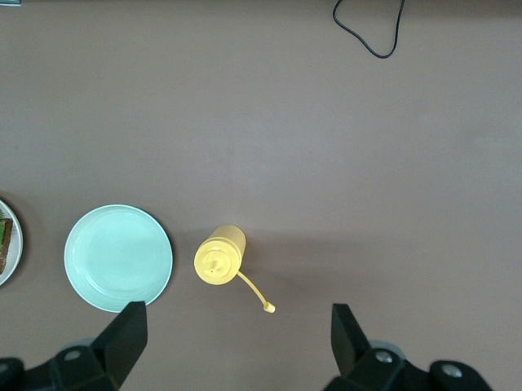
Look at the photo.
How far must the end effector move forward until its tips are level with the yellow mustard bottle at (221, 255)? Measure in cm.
25.4 cm.
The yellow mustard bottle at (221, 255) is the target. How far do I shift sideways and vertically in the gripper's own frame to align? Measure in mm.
42 mm to the left, 48 mm down.
